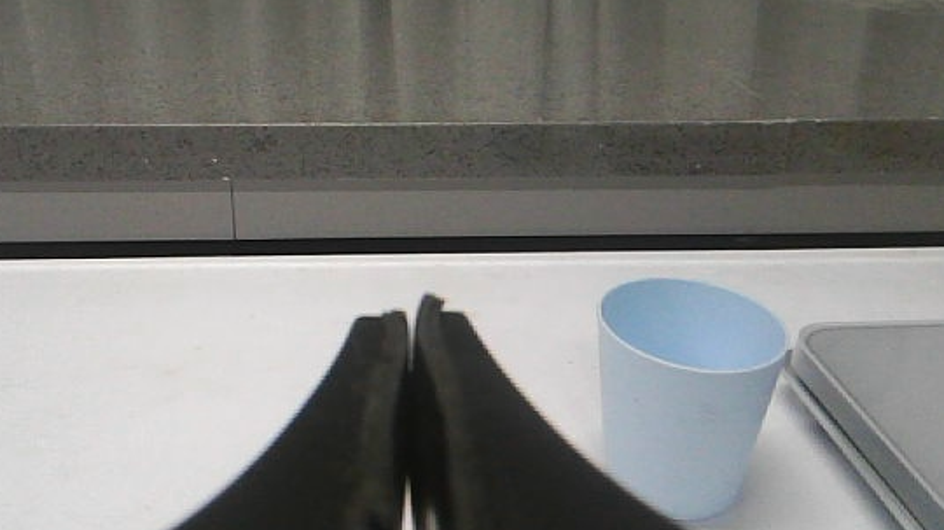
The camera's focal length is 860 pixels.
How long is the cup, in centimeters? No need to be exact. around 10 cm
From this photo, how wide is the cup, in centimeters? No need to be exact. Somewhere near 7 cm.
